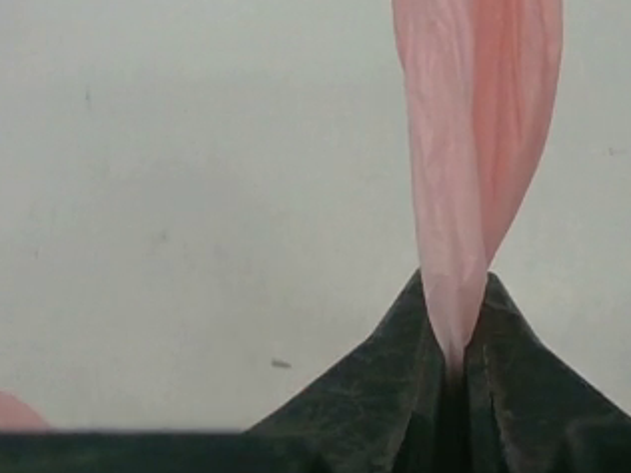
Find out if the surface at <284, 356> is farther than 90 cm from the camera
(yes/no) no
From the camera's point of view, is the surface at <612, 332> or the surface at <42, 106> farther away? the surface at <42, 106>
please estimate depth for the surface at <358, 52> ~56.9 cm
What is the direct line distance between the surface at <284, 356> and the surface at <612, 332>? ~19.0 cm
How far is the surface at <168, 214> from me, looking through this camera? ~58.8 cm
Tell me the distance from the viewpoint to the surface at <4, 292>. ~62.0 cm
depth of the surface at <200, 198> ~58.2 cm
